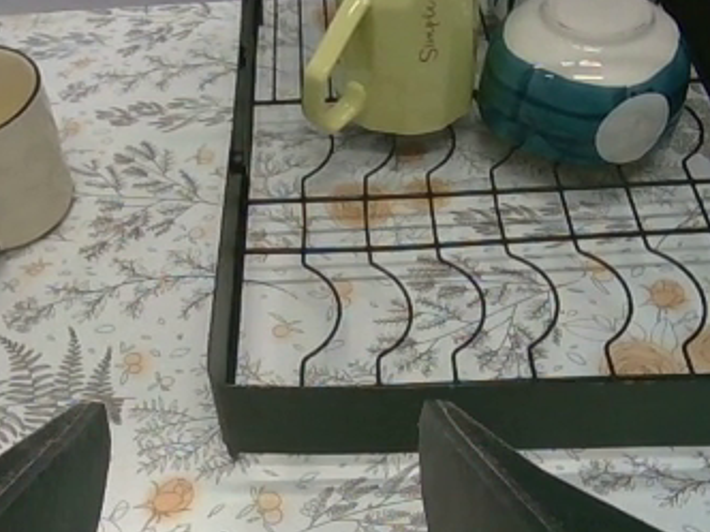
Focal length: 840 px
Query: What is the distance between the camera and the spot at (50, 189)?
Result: around 47.2 centimetres
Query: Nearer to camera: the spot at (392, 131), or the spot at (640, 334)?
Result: the spot at (640, 334)
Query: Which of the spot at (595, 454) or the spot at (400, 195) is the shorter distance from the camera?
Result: the spot at (595, 454)
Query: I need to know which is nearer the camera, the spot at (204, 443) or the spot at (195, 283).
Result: the spot at (204, 443)
